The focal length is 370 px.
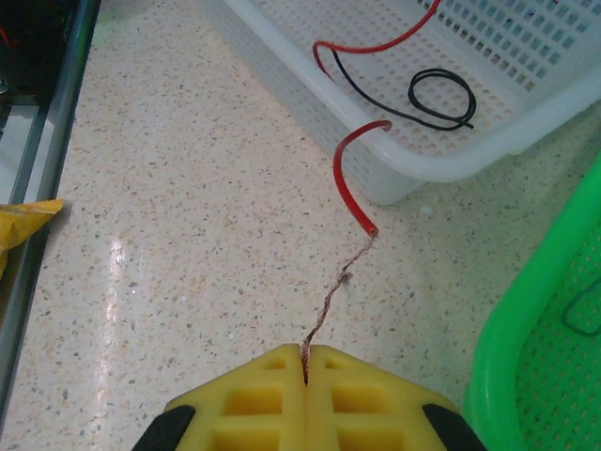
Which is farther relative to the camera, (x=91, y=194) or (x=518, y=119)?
(x=91, y=194)

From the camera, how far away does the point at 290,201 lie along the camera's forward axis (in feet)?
0.937

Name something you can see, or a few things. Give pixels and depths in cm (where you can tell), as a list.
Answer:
- looped black cable (440,94)
- white basket (283,65)
- table (168,206): 27.6 cm
- red cable (340,179)

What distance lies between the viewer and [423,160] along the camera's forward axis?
0.586 feet

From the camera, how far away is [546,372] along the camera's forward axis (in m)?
0.236

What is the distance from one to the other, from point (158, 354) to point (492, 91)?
0.365 m

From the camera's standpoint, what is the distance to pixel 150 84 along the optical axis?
0.330 m

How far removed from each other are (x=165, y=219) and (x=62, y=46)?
21.6cm

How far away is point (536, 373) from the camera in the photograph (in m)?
0.237

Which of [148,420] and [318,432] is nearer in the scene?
[318,432]

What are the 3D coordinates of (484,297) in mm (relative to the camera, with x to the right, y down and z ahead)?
(130, 49, 262)

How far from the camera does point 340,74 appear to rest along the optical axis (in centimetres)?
34.5

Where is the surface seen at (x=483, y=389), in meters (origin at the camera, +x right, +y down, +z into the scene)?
(0.071, 0.063, 0.143)

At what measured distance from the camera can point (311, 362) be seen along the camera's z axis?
0.080m

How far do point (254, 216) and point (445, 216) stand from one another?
150 millimetres

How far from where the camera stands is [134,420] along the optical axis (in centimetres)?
21.2

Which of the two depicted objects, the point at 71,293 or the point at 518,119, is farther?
the point at 71,293

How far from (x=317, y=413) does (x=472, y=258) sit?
24.7 cm
